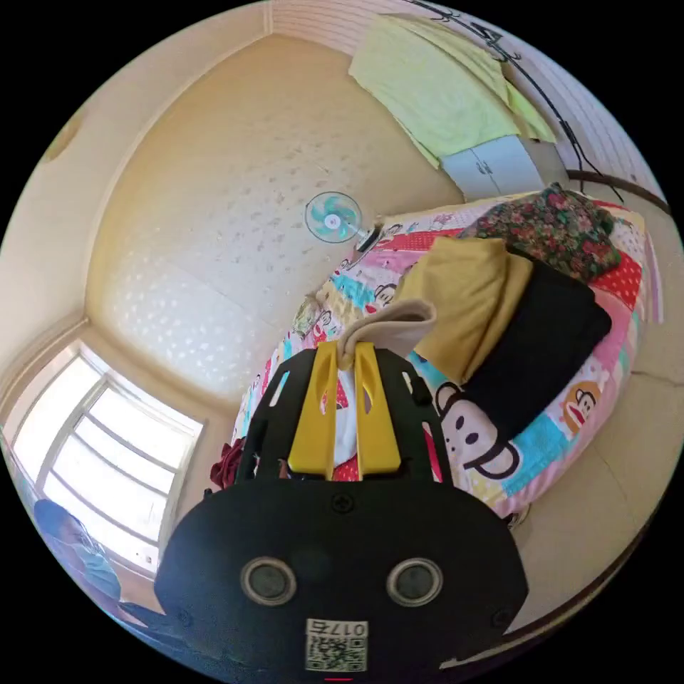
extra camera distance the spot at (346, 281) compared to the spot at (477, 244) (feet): 2.9
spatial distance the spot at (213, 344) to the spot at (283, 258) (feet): 3.2
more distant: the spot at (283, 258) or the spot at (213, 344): spot at (213, 344)
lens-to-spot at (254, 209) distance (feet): 3.6
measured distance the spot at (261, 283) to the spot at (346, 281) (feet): 2.3
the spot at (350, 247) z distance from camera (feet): 4.4
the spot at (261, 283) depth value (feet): 4.5
